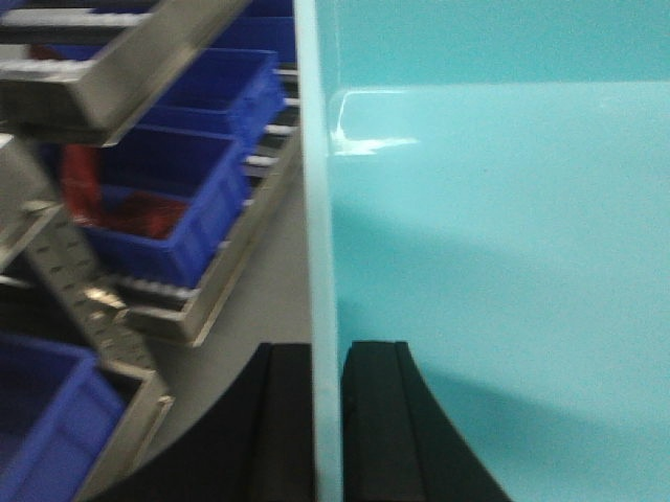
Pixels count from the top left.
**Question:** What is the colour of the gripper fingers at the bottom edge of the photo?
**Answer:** The gripper fingers are black.

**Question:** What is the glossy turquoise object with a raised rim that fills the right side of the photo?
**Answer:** A plastic bin

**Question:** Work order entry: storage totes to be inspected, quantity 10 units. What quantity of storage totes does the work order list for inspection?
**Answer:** The work order lists 10 units for inspection.

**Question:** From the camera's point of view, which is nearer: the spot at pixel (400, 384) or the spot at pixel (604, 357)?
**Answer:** The nearer one is the spot at pixel (400, 384).

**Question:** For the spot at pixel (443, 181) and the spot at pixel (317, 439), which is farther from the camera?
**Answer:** That's the spot at pixel (443, 181).

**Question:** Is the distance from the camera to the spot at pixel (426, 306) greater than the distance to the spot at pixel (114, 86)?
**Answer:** No

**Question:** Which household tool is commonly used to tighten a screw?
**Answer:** A screwdriver

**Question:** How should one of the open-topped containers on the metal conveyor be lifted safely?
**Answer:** It should be held firmly from both sides and kept level so that its contents do not spill.

